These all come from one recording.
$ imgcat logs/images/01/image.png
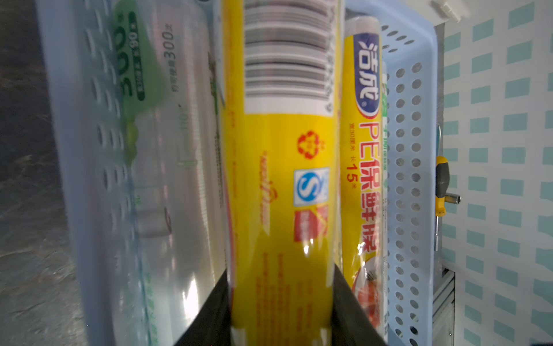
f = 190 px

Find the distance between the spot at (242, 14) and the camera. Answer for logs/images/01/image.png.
around 5.1 centimeters

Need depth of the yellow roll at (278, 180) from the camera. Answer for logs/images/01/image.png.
around 5.5 centimeters

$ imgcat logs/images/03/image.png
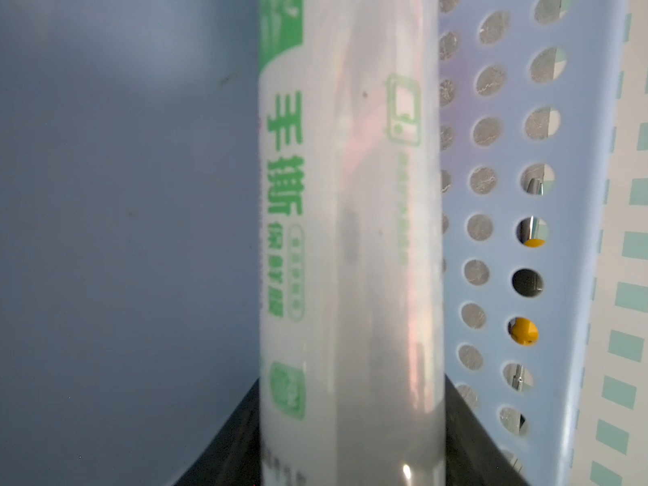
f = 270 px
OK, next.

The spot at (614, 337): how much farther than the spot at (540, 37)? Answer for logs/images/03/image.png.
around 23.5 centimeters

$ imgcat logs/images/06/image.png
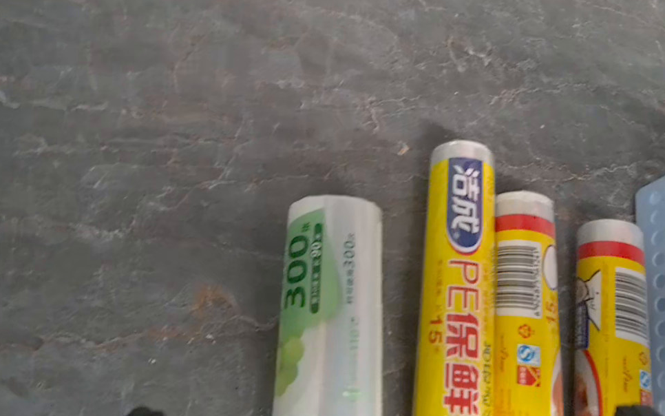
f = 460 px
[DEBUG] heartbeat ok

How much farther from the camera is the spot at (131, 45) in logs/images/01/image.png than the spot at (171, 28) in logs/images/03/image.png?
2.1 centimeters

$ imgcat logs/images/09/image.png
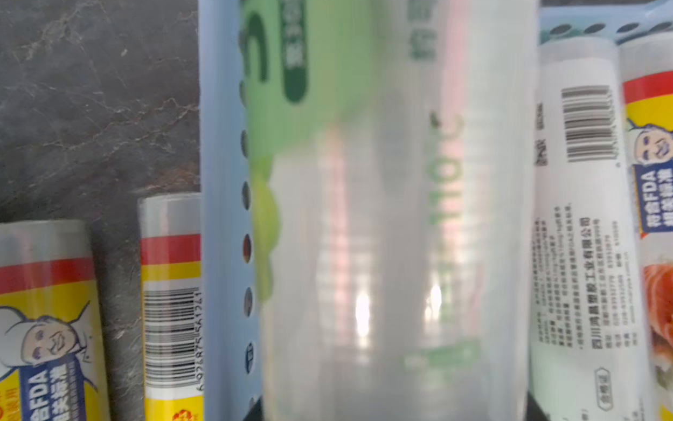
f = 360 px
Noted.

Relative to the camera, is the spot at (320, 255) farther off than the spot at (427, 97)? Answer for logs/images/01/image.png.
no

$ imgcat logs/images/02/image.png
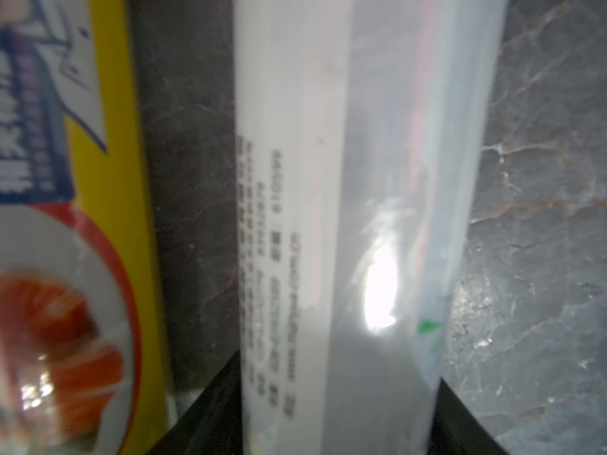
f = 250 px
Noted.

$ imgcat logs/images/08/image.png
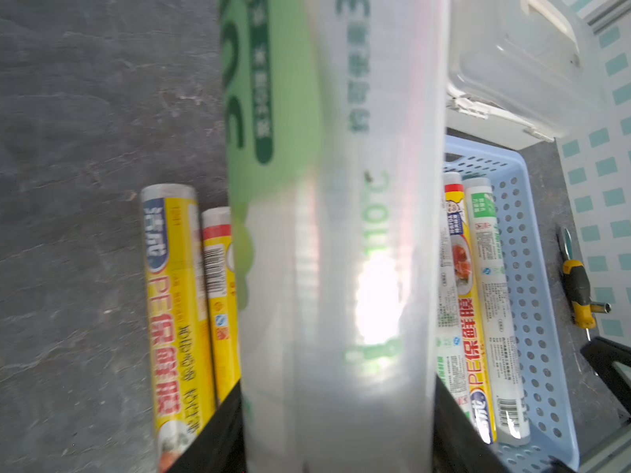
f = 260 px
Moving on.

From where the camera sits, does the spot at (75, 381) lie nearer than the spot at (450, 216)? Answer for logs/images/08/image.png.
yes

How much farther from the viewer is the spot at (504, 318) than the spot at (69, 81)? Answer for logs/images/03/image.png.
around 3.6 centimeters

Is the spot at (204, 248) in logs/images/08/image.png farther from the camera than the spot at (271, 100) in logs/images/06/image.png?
no

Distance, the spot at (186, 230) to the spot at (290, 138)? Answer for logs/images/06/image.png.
around 7.7 centimeters

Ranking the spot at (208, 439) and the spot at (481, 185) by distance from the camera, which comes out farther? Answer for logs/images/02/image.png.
the spot at (481, 185)

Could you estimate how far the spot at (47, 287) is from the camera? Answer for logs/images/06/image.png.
around 22.5 centimeters

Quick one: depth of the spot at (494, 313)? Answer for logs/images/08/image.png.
around 31.1 centimeters

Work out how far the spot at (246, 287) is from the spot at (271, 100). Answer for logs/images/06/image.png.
around 10.6 centimeters

